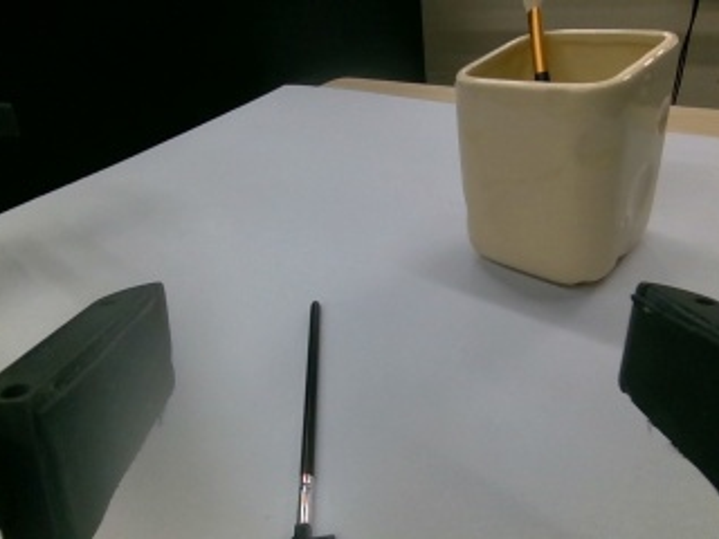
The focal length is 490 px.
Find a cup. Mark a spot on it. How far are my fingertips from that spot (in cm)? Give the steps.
Where the fingertips would meet: pixel (390, 296), depth ≈ 11.2 cm
Cup: pixel (560, 138), depth ≈ 20.8 cm
Forward = object depth - fingertip depth = 20.8 - 11.2 = 9.6 cm
Right of the fingertips ≈ 8.0 cm
Down from the fingertips ≈ -6.2 cm
Distance = sqrt(forward^2 + right^2 + down^2) = sqrt(9.6^2 + 8.0^2 + (-6.2)^2) = 13.9 cm
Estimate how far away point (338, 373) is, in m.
0.247
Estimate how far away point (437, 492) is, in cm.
18.7
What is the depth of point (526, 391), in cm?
21.4
